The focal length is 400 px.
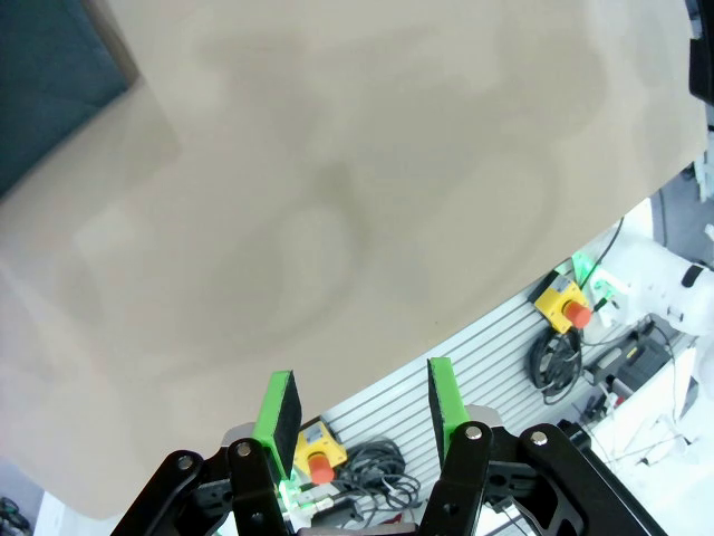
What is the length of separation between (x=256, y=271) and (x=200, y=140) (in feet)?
0.43

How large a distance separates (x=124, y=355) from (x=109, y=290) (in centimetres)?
7.4

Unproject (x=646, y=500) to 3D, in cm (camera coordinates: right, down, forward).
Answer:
(69.4, 54.5, 69.0)

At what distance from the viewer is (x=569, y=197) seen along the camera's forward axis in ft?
1.45

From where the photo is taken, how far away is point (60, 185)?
283mm

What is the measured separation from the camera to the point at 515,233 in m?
0.44

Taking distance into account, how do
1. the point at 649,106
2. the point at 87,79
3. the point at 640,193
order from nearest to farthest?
the point at 87,79 < the point at 649,106 < the point at 640,193

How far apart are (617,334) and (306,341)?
73.3 centimetres

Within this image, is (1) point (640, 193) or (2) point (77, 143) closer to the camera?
(2) point (77, 143)

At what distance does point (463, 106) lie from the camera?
0.36 m

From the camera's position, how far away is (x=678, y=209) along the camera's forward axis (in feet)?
5.99

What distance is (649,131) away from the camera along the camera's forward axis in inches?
17.41

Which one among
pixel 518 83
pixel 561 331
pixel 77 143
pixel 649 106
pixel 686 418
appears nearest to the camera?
pixel 77 143

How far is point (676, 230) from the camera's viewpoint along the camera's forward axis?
6.193 feet

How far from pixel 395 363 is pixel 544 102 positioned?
1.124ft

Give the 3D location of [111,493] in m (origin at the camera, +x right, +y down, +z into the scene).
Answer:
(-0.344, 0.301, 0.427)

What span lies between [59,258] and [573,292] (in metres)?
0.71

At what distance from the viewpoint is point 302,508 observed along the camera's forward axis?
630mm

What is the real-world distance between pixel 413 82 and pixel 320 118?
0.09 metres

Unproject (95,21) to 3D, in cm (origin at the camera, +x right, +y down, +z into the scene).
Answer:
(-22.0, -21.1, 23.6)

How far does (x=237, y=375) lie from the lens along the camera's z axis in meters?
0.41

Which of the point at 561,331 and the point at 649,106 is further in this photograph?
the point at 561,331

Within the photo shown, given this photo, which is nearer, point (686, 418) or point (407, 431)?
point (407, 431)
